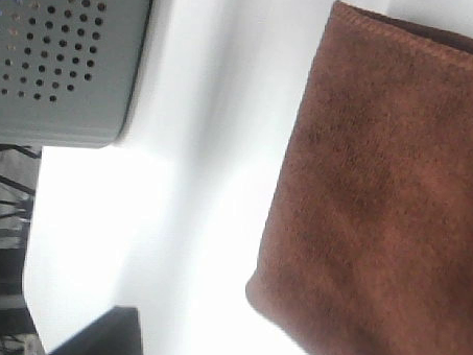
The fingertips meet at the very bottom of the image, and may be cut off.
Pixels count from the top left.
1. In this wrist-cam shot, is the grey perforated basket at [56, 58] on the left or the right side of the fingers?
left
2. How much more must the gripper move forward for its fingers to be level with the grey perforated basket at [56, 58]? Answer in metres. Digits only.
0.243
